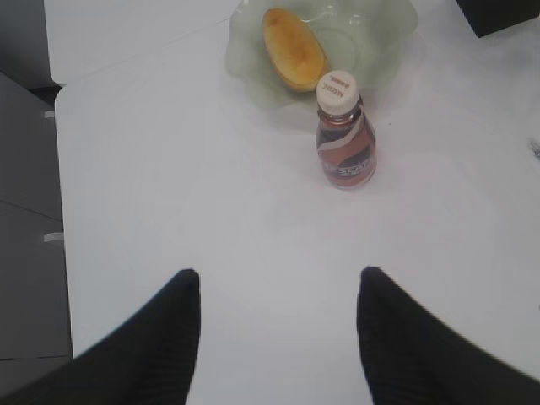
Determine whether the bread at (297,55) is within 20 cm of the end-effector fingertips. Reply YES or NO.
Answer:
NO
